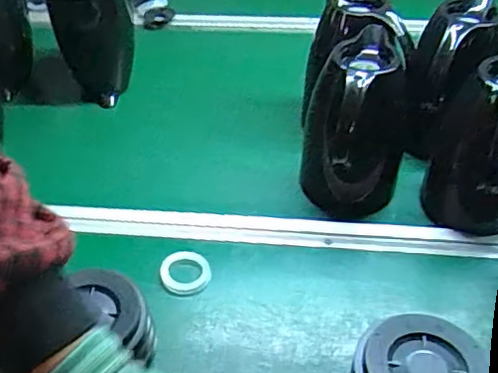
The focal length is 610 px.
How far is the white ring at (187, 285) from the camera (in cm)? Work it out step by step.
Endpoints: (158, 273), (211, 273)
Real size ≈ 6.2 cm
Size in pixels = 211 - 158 = 53 px
Distance from the camera = focal length · real size / size in pixels = 610 · 6.2 / 53 = 71.4 cm
